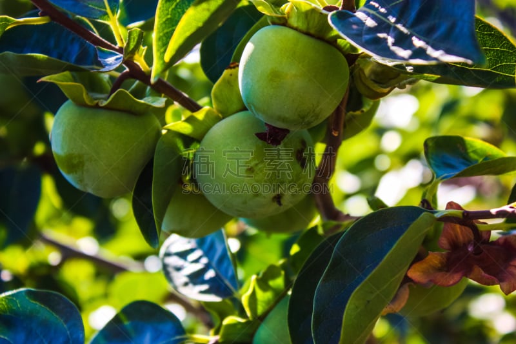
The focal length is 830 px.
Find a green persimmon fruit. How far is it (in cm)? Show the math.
Position in the image: (252, 168)
Opposite edges: (194, 159), (313, 177)
Apparent size = sqrt((313 - 194)**2 + (177 - 159)**2) = 120 px
Real size ~ 5.2 cm
Distance from the camera = focal length * real size / apparent size = 830 * 5.2 / 120 = 36.0 cm
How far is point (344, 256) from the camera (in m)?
0.328
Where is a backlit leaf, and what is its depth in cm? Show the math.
Position in the image: (199, 266)
Opposite edges: (163, 244), (237, 289)
Apparent size = sqrt((237 - 163)**2 + (289 - 244)**2) = 87 px
Real size ~ 4.9 cm
Distance from the camera = focal length * real size / apparent size = 830 * 4.9 / 87 = 46.7 cm
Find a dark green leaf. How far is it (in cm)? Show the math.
Position in the image: (168, 171)
Opposite edges: (156, 225), (175, 132)
Apparent size = sqrt((175 - 156)**2 + (225 - 132)**2) = 95 px
Real size ~ 4.2 cm
Distance from the camera = focal length * real size / apparent size = 830 * 4.2 / 95 = 36.7 cm
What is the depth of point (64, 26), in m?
0.376
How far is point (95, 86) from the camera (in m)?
0.392
